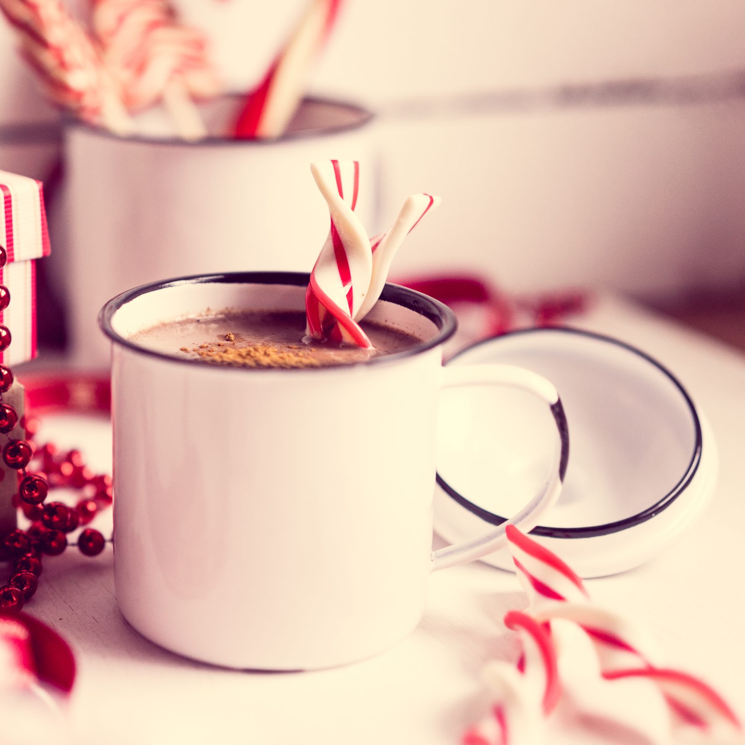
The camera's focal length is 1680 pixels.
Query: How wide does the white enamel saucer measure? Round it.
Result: about 8 centimetres
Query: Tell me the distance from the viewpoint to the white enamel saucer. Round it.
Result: about 46 centimetres
